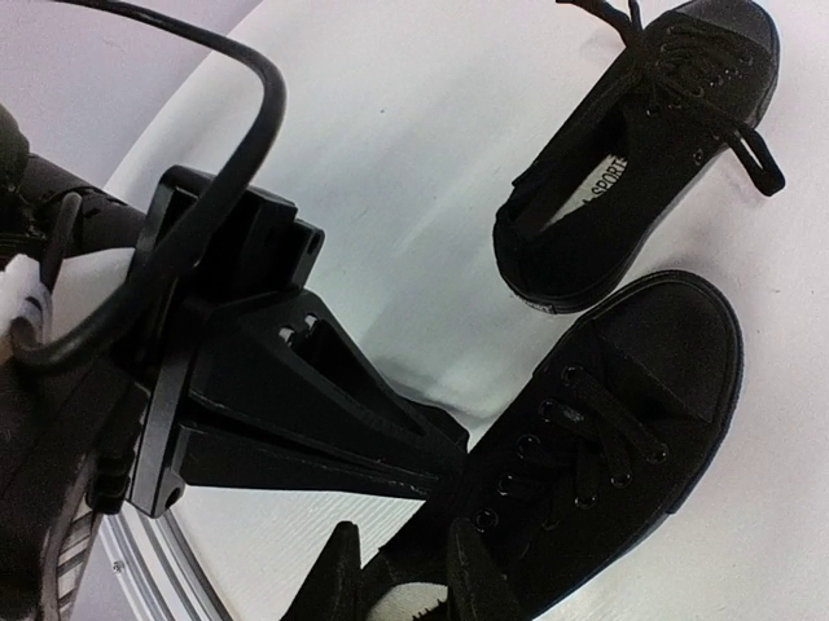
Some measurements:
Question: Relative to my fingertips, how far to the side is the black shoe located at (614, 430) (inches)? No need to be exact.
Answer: 3 right

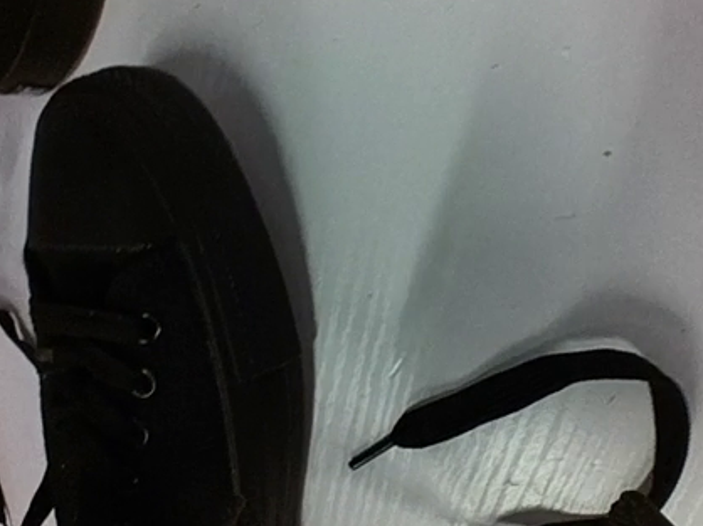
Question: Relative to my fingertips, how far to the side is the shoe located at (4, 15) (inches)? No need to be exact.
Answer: 6 left

